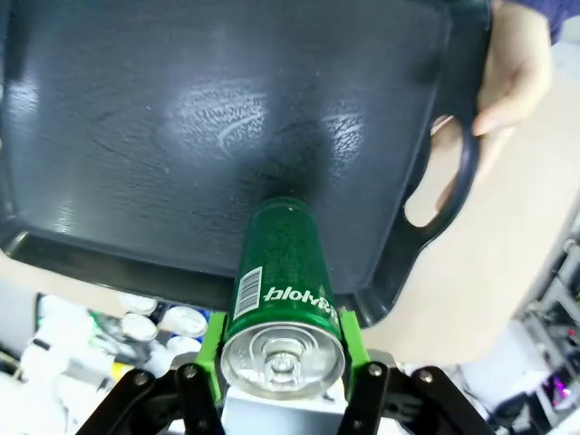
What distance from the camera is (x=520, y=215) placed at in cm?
44.9

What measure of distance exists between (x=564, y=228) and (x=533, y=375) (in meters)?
0.880

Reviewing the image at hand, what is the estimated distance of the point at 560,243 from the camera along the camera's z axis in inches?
60.44

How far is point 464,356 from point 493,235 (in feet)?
1.032

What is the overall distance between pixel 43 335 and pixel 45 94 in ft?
2.128

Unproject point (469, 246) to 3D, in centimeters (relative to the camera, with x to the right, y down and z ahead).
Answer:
(28.8, 3.3, 48.0)

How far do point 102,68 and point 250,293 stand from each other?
264mm

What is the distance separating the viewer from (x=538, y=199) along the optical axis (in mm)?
434

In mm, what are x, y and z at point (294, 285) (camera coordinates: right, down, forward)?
(1, 24, 134)

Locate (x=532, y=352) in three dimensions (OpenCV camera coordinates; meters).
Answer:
(1.472, 0.766, 1.528)

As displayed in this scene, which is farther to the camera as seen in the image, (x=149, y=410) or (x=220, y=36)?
(x=220, y=36)

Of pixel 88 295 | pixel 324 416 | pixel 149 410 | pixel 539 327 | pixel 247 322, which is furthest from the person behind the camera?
pixel 539 327

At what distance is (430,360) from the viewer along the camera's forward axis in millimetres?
618

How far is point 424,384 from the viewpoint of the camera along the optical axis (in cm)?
9.5

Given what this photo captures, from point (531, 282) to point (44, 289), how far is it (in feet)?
3.265

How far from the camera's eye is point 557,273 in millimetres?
1583

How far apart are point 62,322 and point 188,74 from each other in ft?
2.475

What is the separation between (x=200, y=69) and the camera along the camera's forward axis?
255 mm

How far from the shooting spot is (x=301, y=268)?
0.148 metres

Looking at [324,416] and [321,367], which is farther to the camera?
[324,416]

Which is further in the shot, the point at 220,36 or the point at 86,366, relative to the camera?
the point at 86,366

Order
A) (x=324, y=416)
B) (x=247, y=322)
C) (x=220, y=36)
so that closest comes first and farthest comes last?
1. (x=247, y=322)
2. (x=220, y=36)
3. (x=324, y=416)

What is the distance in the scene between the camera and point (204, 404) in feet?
0.278
